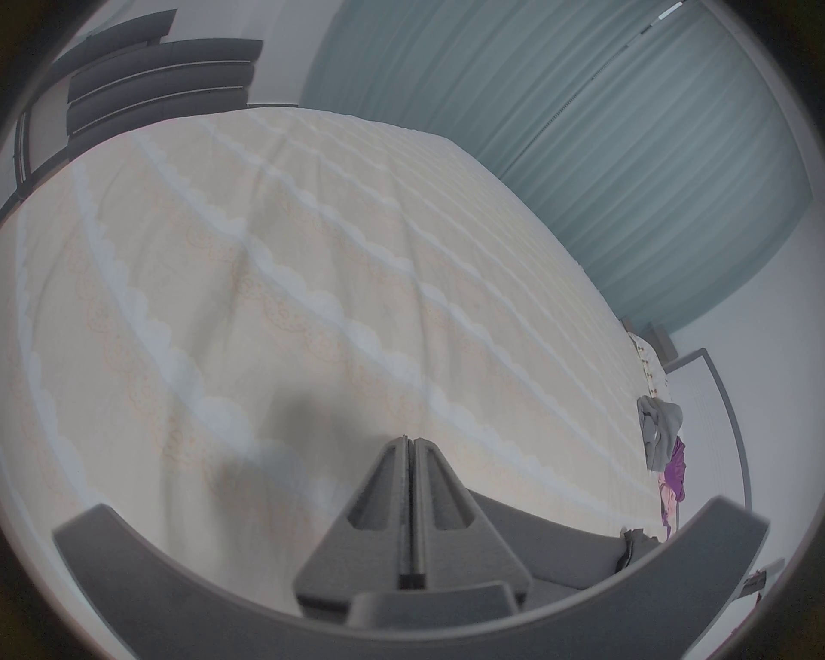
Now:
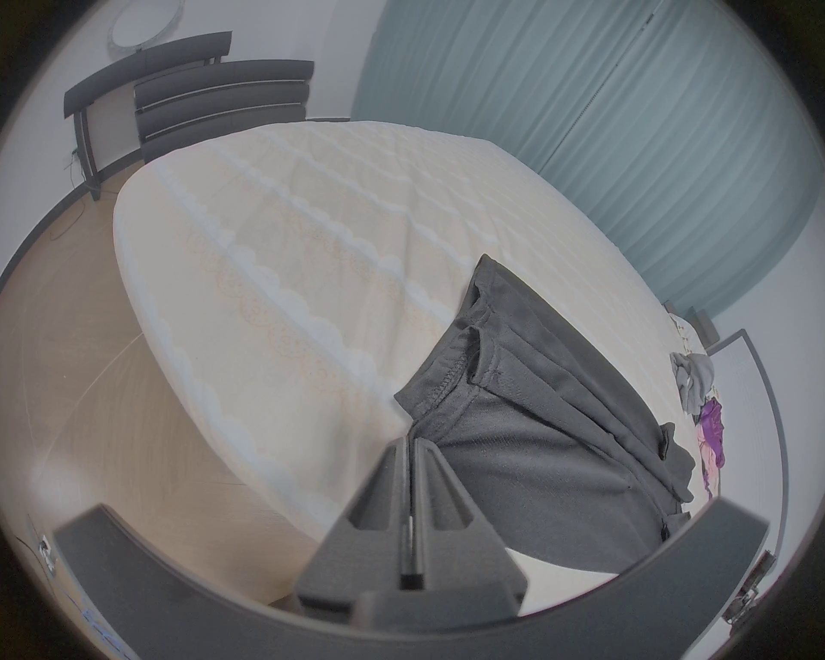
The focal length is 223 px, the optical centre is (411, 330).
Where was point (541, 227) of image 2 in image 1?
[508, 275]
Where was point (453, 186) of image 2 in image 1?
[358, 218]
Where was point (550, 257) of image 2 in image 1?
[521, 344]
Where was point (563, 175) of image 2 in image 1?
[529, 180]
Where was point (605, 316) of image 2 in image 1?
[585, 419]
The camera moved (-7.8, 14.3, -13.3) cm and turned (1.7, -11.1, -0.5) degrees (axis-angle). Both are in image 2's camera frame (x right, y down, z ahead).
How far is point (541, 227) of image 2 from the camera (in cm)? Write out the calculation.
In image 1: (508, 275)
Lens distortion: too large to triangulate
Depth ≈ 38.6 cm
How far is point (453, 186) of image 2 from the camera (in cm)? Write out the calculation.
In image 1: (358, 218)
Lens distortion: too large to triangulate
Depth ≈ 32.2 cm
